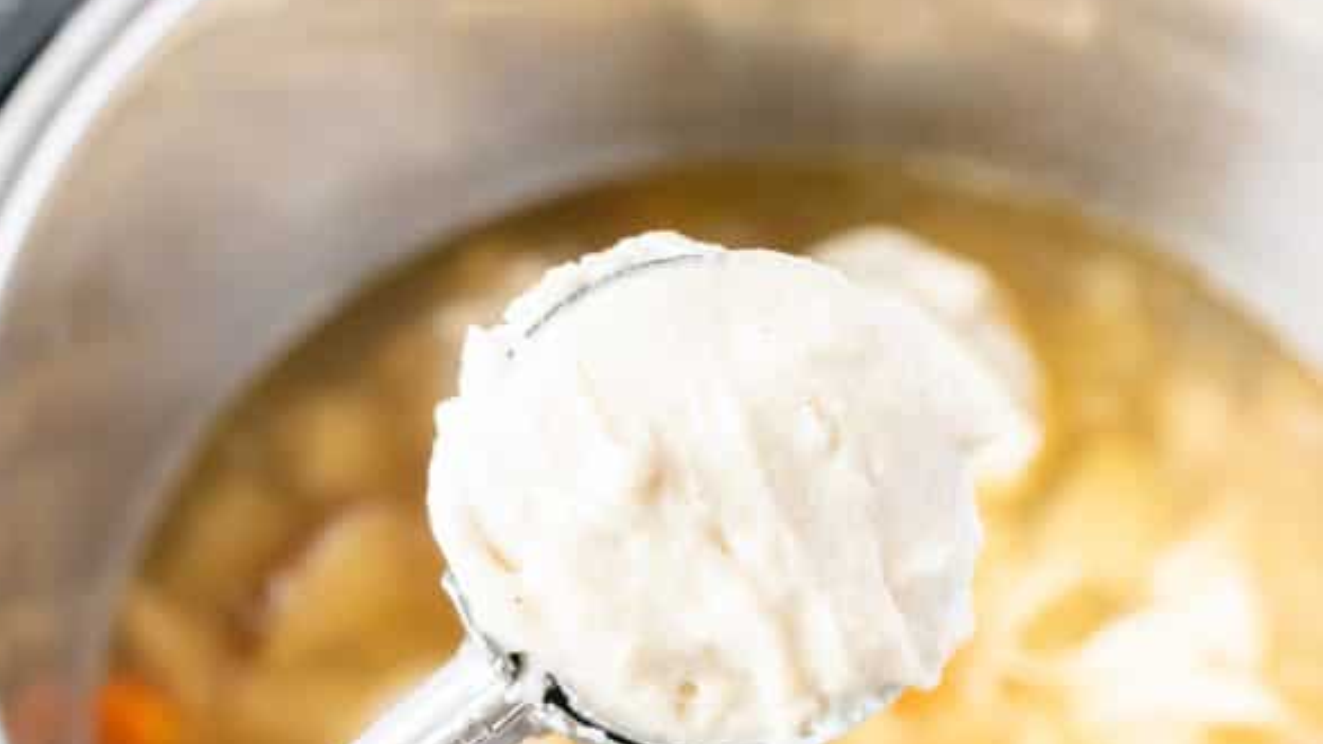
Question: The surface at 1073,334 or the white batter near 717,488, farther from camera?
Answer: the surface at 1073,334

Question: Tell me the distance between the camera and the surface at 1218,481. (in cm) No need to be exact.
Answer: 52 cm

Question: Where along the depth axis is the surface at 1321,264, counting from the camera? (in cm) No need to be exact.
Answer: 53 cm

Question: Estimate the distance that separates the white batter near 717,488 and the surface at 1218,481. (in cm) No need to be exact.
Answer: 19 cm

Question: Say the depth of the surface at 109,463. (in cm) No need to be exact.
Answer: 50 cm

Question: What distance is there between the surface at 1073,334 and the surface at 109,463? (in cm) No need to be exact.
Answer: 15 cm

